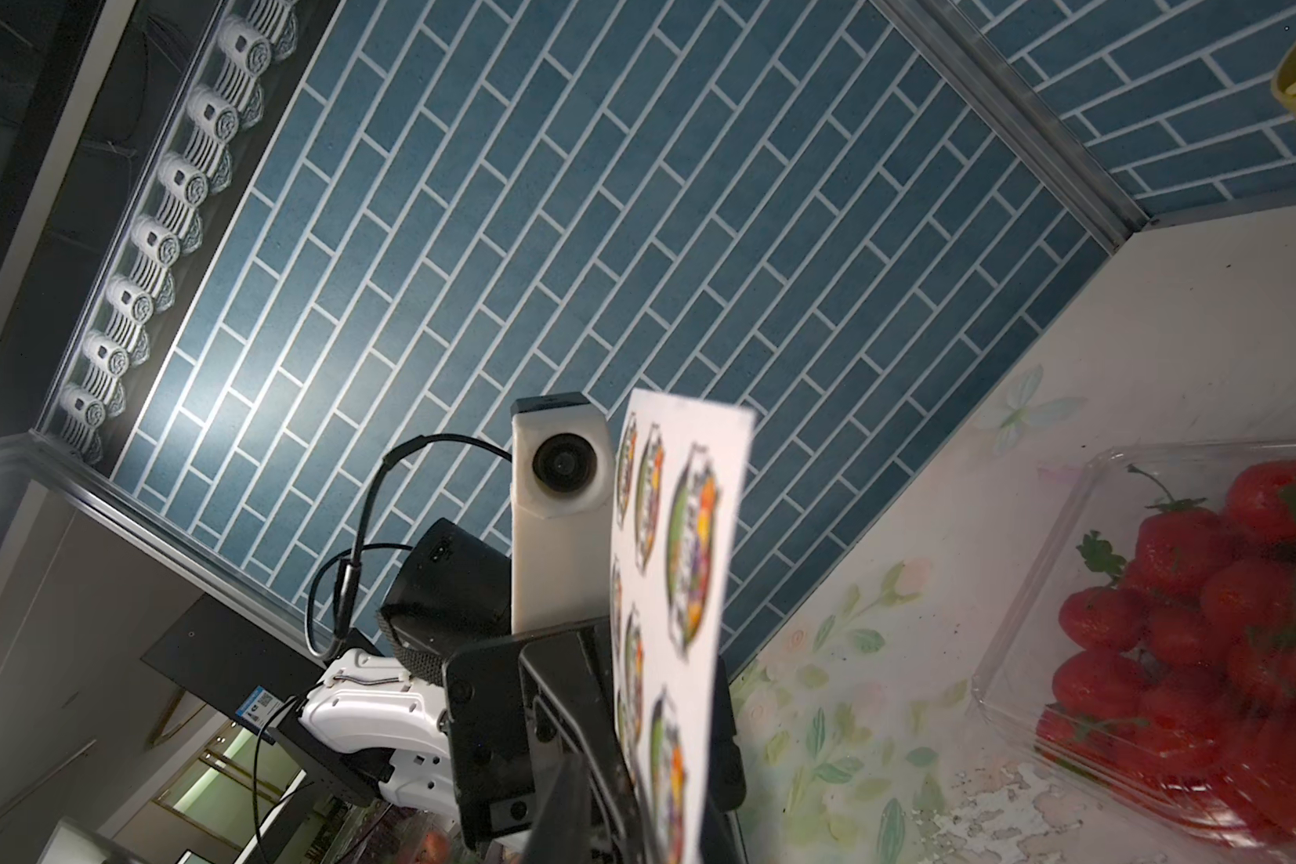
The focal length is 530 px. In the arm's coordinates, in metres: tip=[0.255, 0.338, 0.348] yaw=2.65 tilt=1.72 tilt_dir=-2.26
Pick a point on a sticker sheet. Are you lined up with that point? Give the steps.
Sticker sheet: pixel (670, 650)
Spot straight below the gripper: (640, 789)
Gap right in the image ≈ 0.025 m
Gap up in the image ≈ -0.005 m (measured in the arm's xy plane; from this camera angle, the point appears above the landing spot)
Image right, in the arm's axes = (cos(yaw), sin(yaw)) = (cos(2.65), sin(2.65)) = (-0.882, 0.472)
Image up, in the arm's axes = (-sin(yaw), cos(yaw)) = (-0.472, -0.882)
Move = gap right · image right + gap up · image up = 0.025 · (-0.882, 0.472) + (-0.005) · (-0.472, -0.882) = (-0.020, 0.016) m
Goal = tip + move = (0.255, 0.338) + (-0.020, 0.016) = (0.235, 0.354) m
Length of the move = √((-0.020)² + 0.016²) = 0.026 m
Lined up (within 0.02 m)? 0.026 ≥ 0.02, so no
